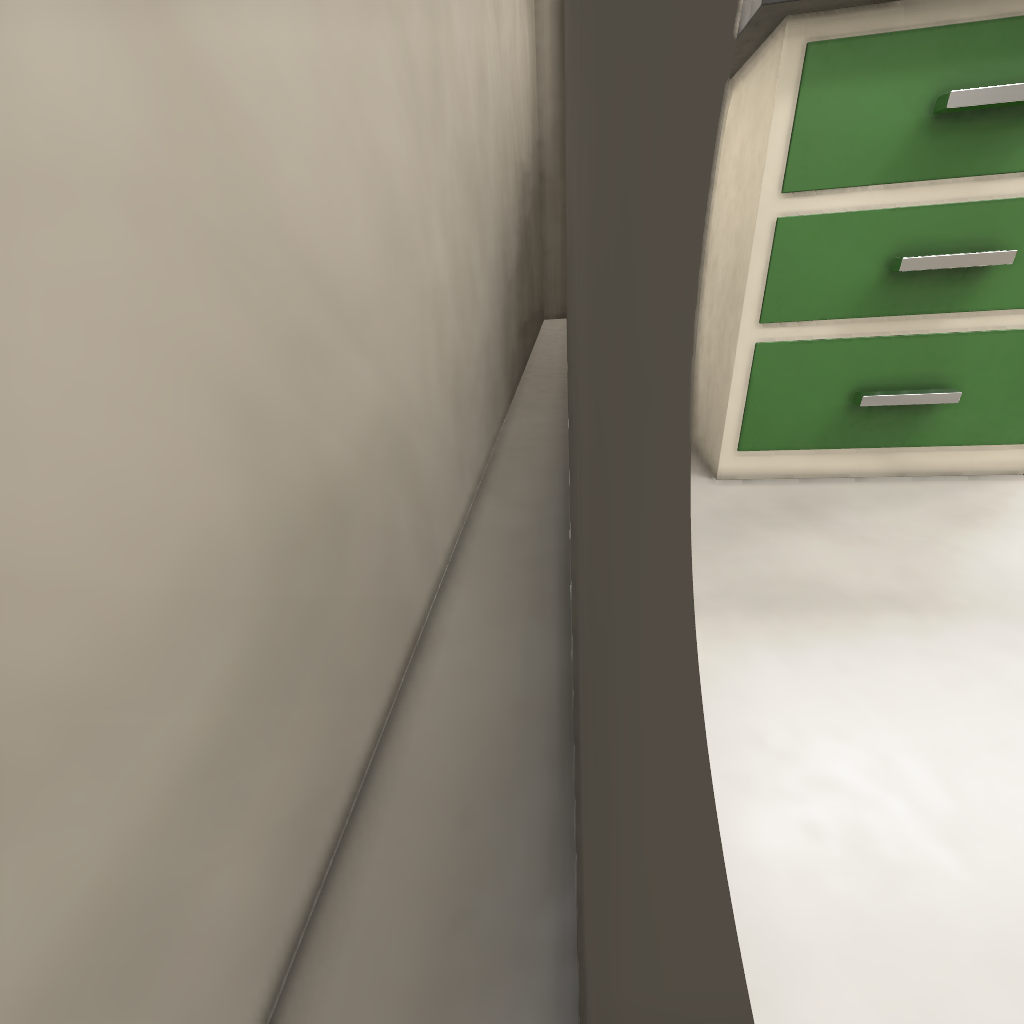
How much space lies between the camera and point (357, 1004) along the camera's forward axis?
0.377 meters

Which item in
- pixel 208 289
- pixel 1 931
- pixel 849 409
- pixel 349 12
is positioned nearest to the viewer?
pixel 1 931

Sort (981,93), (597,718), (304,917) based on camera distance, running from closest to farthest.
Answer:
(597,718)
(304,917)
(981,93)

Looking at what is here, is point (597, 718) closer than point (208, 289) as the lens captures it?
Yes

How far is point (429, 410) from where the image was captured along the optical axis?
0.826 metres

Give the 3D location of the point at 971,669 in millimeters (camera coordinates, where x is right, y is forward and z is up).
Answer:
(626, 628, -215)

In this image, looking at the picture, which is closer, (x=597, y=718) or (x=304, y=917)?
(x=597, y=718)

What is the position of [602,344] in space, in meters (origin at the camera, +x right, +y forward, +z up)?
(0.012, 0.063, 0.023)

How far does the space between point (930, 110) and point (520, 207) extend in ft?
6.875

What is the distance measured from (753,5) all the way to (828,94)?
20.0cm

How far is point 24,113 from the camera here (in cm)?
21.1

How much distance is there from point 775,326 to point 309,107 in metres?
0.972

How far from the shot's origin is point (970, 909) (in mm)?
404

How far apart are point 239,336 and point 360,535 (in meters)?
0.257

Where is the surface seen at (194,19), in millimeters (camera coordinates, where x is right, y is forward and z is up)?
(-213, 309, 330)

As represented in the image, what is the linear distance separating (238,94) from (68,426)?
30.0 centimetres

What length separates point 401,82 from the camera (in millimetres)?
701

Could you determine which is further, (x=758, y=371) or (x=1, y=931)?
(x=758, y=371)

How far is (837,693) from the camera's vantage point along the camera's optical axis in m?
0.608

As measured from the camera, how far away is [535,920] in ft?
1.370

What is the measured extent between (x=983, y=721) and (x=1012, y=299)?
920 mm

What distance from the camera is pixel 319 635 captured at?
455 mm

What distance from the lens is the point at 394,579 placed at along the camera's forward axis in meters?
0.652
